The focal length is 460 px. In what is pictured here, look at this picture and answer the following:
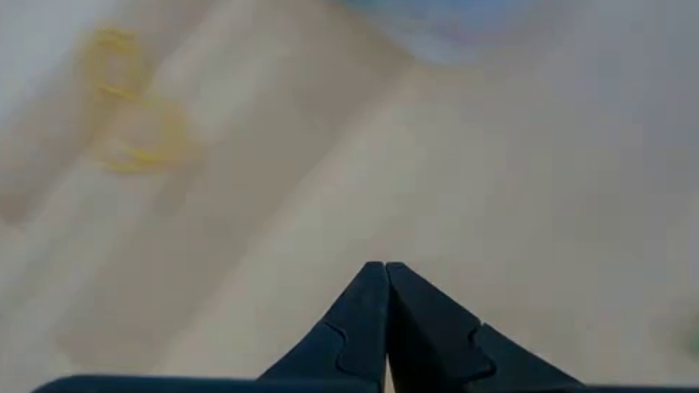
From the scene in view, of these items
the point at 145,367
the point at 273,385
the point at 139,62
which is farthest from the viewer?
the point at 139,62

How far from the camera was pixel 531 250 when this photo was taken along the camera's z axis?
0.207 meters

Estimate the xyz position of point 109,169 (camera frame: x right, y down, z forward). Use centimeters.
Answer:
(-11.5, -1.3, 21.6)

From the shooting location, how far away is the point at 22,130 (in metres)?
0.220

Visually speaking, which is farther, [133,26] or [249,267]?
[133,26]

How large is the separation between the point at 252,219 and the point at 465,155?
102mm

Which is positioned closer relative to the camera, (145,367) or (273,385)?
(273,385)

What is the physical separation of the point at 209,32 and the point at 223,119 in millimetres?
46

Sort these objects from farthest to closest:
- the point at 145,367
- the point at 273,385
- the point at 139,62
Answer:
the point at 139,62, the point at 145,367, the point at 273,385

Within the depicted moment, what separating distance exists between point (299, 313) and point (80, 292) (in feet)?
0.335

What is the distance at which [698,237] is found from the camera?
8.18 inches

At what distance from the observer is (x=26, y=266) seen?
0.683ft

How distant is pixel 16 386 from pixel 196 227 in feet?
0.352

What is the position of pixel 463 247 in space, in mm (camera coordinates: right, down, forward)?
(50, 23, 208)

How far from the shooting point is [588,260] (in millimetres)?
206

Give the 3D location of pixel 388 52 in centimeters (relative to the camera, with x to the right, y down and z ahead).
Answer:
(1.8, -6.9, 22.5)

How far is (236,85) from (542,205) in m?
0.153

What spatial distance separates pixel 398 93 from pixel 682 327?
159 mm

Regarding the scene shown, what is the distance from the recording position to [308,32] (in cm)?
22.7

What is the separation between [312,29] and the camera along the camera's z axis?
22.7 cm

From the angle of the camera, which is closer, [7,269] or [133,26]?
[7,269]

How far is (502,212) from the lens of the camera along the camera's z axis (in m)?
0.211

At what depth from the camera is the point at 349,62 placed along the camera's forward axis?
0.224 meters
